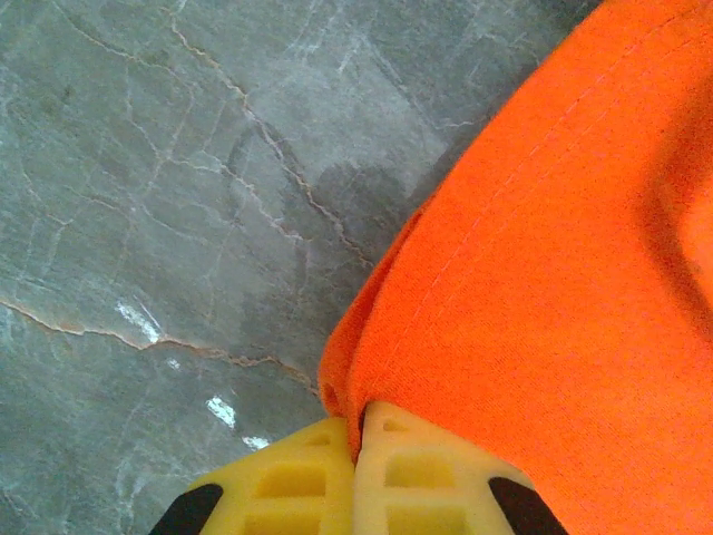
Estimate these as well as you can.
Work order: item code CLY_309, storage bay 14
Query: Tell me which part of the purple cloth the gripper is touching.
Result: The cloth is orange; its edge is being touched.
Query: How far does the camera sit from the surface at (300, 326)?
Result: 111 millimetres
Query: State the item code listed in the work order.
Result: The item code is CLY_309.
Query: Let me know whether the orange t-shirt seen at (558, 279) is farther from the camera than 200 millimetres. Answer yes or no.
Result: no
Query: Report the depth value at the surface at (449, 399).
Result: 104 millimetres
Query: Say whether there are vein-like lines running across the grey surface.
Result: Yes, there are.
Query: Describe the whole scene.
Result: A yellow two-fingered gripper is at the edge of a piece of orange fabric with stitching along its border. The fabric lies on a grey-green stone-like surface marked with pale and brownish veins and a few bright reflections.
